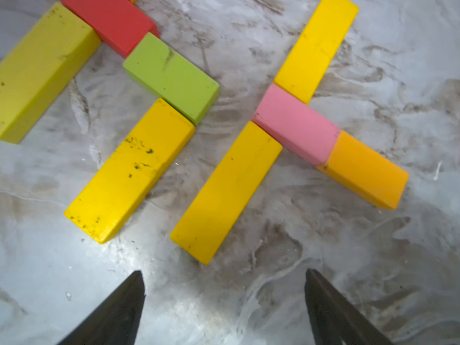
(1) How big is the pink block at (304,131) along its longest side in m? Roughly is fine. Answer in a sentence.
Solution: The object referred to as the pink block at (304,131) is roughly 0.06 metres long.
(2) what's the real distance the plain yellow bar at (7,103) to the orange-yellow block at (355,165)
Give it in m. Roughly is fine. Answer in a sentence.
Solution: Measured in 3D, the distance from the plain yellow bar at (7,103) to the orange-yellow block at (355,165) is 0.23 metres.
